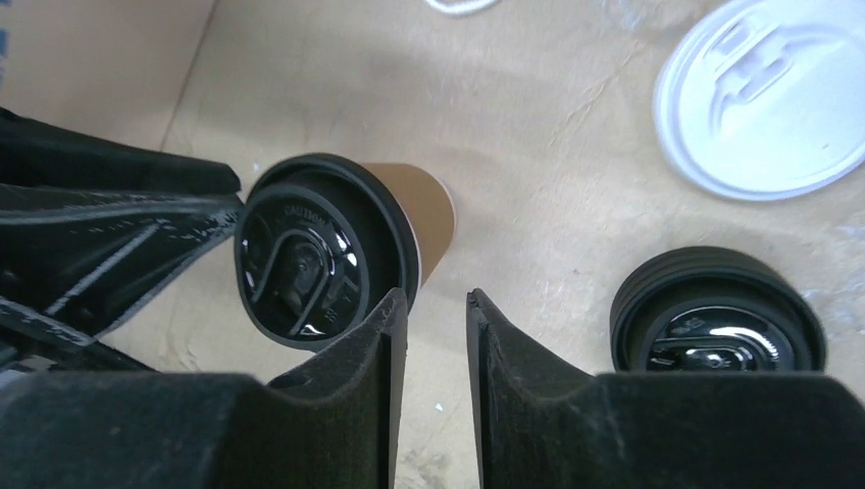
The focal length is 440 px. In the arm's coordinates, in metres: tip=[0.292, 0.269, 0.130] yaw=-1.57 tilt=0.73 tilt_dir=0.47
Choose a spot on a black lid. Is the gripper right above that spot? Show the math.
Black lid: pixel (325, 249)
Where the gripper would land: (514, 228)
Offset right in the picture ≈ -0.049 m
Offset up in the picture ≈ 0.010 m (as if seen from straight overhead; perspective puts the point's pixel below the landing spot)
Picture right, in the arm's axes = (cos(yaw), sin(yaw)) = (cos(-1.57), sin(-1.57)) = (0.001, -1.000)
Picture up, in the arm's axes = (-sin(yaw), cos(yaw)) = (1.000, 0.001)
Move = offset right * picture right + offset up * picture up = -0.049 * (0.001, -1.000) + 0.010 * (1.000, 0.001) = (0.010, 0.049) m
Target = tip + move = (0.292, 0.269) + (0.010, 0.049) = (0.302, 0.318) m
Distance to move = sqrt(0.010^2 + 0.049^2) = 0.050 m
Lined up (within 0.02 m)? 0.050 >= 0.02, so no
